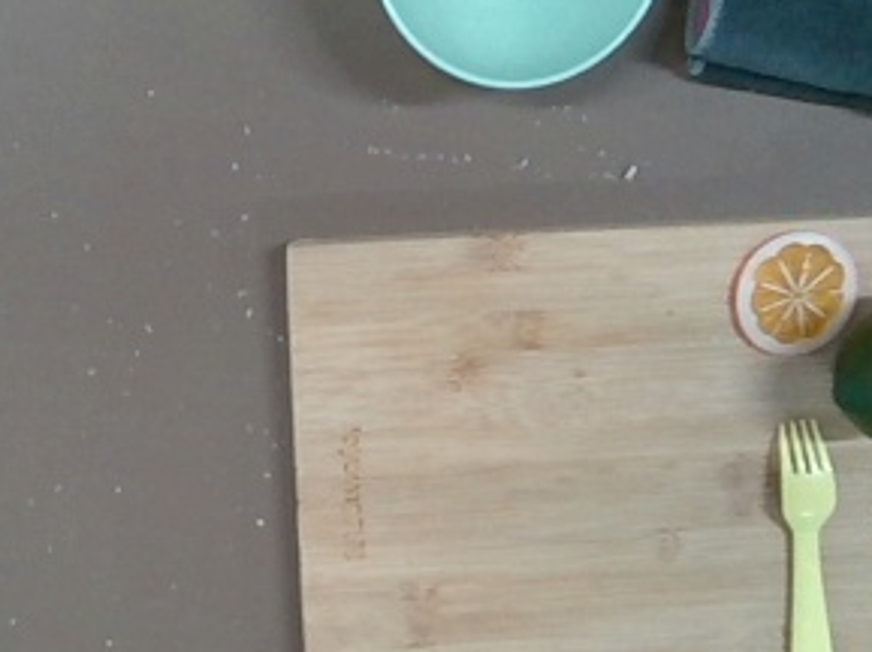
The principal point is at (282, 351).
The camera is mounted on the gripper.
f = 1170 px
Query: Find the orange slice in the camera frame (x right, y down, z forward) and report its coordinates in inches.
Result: [9.3, -1.0, 21.0]
